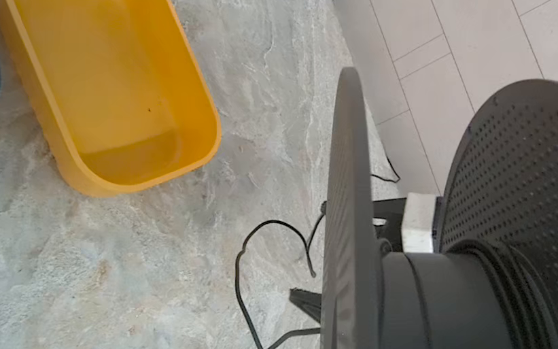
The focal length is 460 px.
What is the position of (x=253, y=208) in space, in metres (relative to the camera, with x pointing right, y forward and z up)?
(-0.029, 0.619, -0.039)

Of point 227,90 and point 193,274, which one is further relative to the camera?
point 227,90

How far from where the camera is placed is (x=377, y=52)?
36.00 inches

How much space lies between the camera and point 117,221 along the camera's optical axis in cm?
50.5

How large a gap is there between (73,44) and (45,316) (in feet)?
0.83

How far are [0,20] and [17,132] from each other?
3.86 inches

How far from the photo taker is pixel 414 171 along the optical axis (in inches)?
35.86

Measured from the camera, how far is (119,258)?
1.631 ft

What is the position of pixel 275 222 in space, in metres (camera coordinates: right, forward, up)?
(0.000, 0.638, -0.059)

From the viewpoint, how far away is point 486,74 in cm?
76.8

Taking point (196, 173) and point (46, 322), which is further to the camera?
point (196, 173)

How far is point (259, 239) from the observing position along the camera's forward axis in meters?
0.61

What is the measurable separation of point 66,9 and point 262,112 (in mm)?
272

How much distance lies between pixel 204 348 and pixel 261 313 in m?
0.08

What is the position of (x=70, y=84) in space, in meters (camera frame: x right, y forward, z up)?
(-0.210, 0.501, 0.090)

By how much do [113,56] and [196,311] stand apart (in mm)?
282

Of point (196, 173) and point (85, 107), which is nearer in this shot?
point (85, 107)

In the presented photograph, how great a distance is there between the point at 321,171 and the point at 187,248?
256mm

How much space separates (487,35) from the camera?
2.469ft

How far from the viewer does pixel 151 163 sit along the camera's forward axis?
0.54 metres

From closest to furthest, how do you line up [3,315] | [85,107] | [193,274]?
[3,315], [85,107], [193,274]

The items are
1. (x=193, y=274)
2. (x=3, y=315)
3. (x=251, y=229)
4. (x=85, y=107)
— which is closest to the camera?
(x=3, y=315)

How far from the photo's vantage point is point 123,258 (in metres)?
0.50
